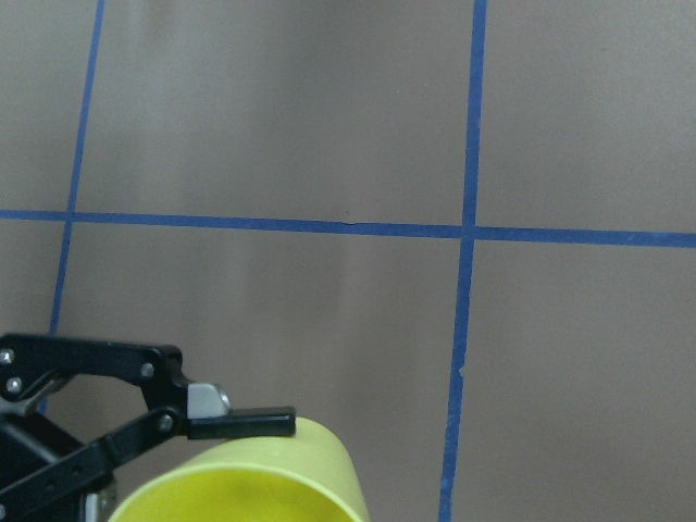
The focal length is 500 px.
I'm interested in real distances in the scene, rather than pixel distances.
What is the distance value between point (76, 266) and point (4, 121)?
0.198 meters

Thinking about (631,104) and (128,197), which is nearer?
(631,104)

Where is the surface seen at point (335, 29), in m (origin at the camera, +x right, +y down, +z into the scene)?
(-0.011, -0.196, 0.428)

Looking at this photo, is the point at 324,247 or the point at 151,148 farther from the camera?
the point at 151,148

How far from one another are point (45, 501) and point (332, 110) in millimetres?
335

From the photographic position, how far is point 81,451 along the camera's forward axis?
183 mm

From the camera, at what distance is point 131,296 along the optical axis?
0.464 metres

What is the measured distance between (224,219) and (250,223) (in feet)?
0.087

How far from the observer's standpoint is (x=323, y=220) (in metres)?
0.413

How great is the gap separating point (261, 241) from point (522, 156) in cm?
22.0

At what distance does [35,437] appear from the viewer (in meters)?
0.193

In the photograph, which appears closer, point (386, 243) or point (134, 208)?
point (386, 243)

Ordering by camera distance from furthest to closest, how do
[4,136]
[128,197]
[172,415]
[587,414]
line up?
[4,136]
[128,197]
[587,414]
[172,415]

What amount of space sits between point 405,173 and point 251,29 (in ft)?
0.661

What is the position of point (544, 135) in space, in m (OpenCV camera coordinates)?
(0.143, -0.091, 0.367)

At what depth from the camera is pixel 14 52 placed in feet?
1.798

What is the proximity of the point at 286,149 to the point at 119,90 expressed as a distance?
7.82 inches

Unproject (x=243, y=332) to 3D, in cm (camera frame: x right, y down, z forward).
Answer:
(-8.9, 6.2, 42.5)

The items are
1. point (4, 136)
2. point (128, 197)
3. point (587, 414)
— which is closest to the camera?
point (587, 414)

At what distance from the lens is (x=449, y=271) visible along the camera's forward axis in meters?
0.377

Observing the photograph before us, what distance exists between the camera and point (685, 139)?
0.338 metres

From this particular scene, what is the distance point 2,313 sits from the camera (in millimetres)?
512

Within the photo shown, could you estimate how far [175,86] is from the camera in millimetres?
474
